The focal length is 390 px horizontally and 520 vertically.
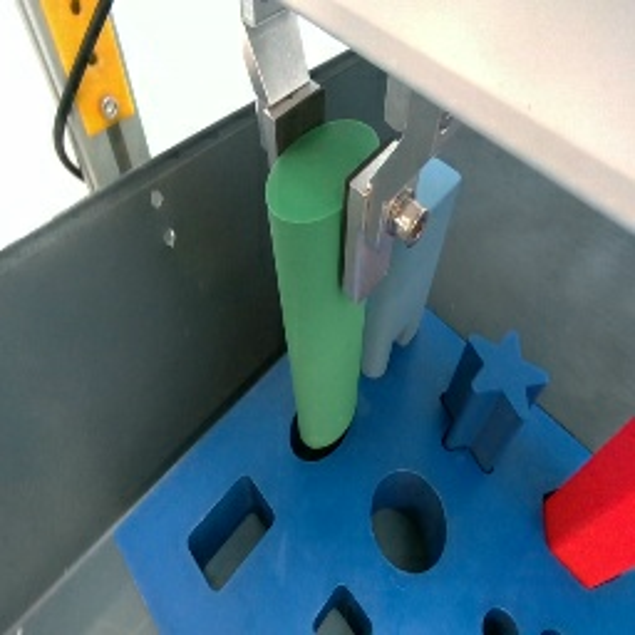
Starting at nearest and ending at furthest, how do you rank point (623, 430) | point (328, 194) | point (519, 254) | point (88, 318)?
point (328, 194) → point (623, 430) → point (88, 318) → point (519, 254)

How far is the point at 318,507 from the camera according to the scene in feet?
0.73

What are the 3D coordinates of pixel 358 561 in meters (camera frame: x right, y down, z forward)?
(0.026, 0.099, 0.208)

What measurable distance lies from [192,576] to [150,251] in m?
0.14

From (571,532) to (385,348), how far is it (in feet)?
0.40

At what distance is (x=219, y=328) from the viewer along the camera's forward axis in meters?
0.28

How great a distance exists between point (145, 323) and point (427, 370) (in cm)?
18.9

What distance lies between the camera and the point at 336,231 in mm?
130

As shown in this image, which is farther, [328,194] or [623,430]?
[623,430]

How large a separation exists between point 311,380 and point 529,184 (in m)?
0.24

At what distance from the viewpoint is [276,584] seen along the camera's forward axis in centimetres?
20.2

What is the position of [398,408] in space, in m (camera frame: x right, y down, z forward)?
(0.058, 0.045, 0.255)

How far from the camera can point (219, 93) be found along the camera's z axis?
14.87 inches

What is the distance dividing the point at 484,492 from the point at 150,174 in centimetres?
23.9

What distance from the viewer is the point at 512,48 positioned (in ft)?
0.21

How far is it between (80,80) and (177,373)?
0.14m

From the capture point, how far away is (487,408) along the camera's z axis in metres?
0.21

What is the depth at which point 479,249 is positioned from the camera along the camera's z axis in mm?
331

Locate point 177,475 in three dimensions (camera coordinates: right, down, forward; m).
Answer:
(-0.079, 0.070, 0.229)

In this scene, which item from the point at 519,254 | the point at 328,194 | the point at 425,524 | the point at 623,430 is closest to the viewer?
the point at 328,194

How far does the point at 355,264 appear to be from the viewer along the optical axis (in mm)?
130

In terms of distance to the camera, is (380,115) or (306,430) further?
(380,115)

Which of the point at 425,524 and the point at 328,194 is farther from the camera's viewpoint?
the point at 425,524
